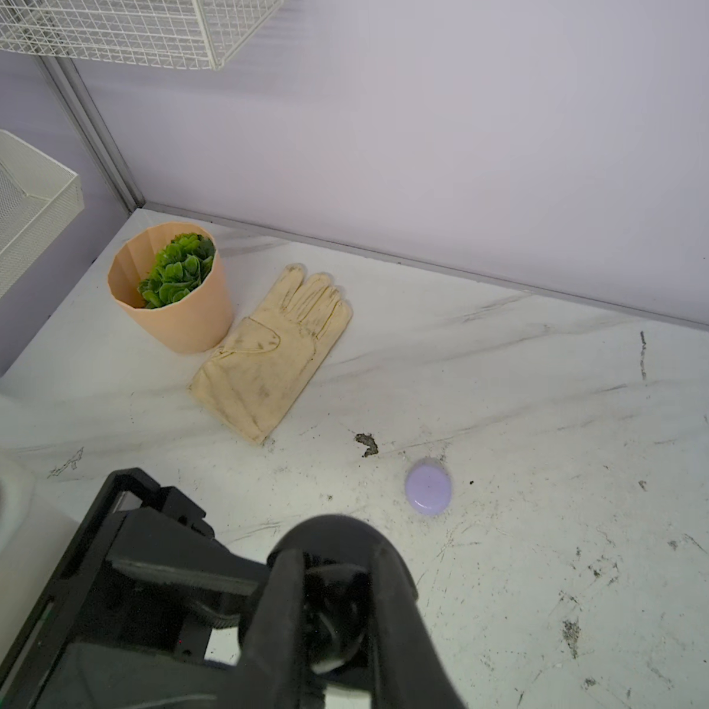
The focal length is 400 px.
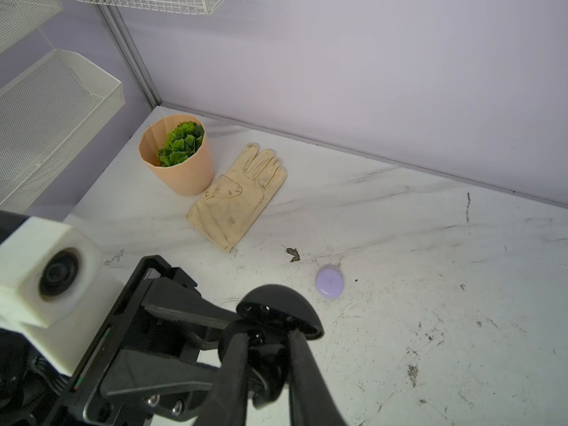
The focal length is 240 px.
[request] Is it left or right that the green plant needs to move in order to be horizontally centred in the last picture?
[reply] right
